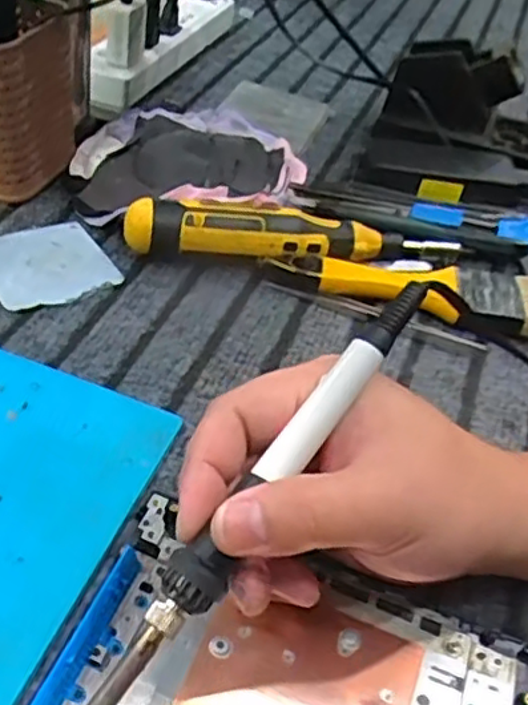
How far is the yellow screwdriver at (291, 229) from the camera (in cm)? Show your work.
Opposite edges: (121, 232), (457, 244)
True span parallel to the image plane ≈ 21.2 cm
Span in the image = √((457 − 121)² + (244 − 232)²) = 336 px
Focal length ≈ 740 px
Depth = focal length × true span ÷ span in the image = 740 × 21.2 ÷ 336 = 46.7 cm
